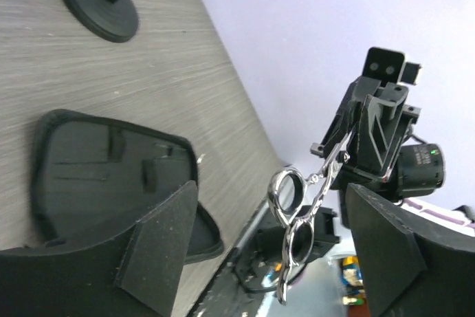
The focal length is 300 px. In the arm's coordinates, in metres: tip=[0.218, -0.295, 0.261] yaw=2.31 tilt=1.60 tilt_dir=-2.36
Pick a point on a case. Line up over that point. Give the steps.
Case: pixel (102, 157)
Going straight down, the gripper lands at: (20, 282)
Error right in the image ≈ 0.004 m
Error up in the image ≈ 0.135 m
Image right, in the arm's axes = (cos(yaw), sin(yaw)) = (cos(2.31), sin(2.31)) = (-0.674, 0.739)
Image up, in the arm's axes = (-sin(yaw), cos(yaw)) = (-0.739, -0.674)
Move = error right * image right + error up * image up = 0.004 * (-0.674, 0.739) + 0.135 * (-0.739, -0.674) = (-0.102, -0.088) m
Goal = tip + move = (0.218, -0.295) + (-0.102, -0.088) = (0.116, -0.383) m
Distance to move = sqrt((-0.102)^2 + (-0.088)^2) = 0.135 m
Lined up before the move (within 0.02 m)? 0.135 >= 0.02, so no
